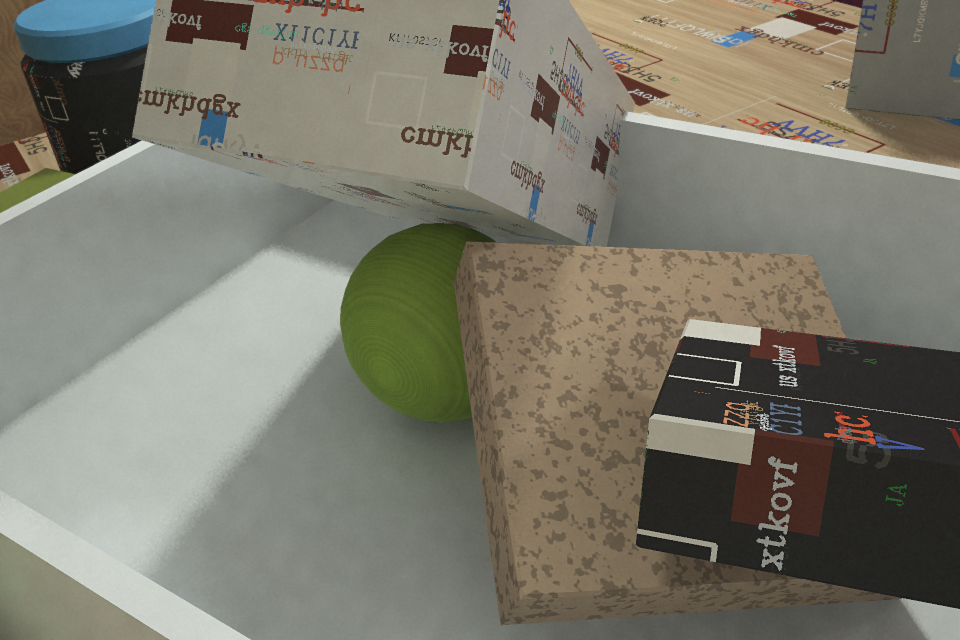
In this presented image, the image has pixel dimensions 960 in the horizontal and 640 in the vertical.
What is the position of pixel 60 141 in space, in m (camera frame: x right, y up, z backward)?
(-0.203, 0.086, -0.448)

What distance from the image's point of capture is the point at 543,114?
261mm

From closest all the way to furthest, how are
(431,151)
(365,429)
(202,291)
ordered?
1. (431,151)
2. (365,429)
3. (202,291)

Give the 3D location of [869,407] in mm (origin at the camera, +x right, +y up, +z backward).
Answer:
(76, -17, -181)

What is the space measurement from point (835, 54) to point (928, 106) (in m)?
0.103

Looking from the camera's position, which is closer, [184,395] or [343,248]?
[184,395]

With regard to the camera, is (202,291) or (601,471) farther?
(202,291)

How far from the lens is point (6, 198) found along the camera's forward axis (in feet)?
1.325

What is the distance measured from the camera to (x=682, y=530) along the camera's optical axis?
0.174m

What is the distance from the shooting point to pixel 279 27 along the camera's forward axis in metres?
0.233

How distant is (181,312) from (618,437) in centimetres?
23.3

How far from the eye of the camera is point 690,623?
0.256 meters

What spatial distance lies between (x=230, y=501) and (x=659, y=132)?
0.673 feet

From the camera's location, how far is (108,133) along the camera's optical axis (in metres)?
0.439

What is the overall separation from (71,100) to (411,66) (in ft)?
0.898

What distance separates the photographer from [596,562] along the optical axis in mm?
221

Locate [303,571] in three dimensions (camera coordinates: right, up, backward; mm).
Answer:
(-54, -77, -281)

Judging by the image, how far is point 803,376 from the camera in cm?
19.9

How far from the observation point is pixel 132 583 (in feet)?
0.627

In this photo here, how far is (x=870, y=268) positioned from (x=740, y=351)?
14.4 centimetres

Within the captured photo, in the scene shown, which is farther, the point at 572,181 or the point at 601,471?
the point at 572,181

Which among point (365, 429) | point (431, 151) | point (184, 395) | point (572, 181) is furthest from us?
point (184, 395)

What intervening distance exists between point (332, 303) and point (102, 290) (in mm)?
92
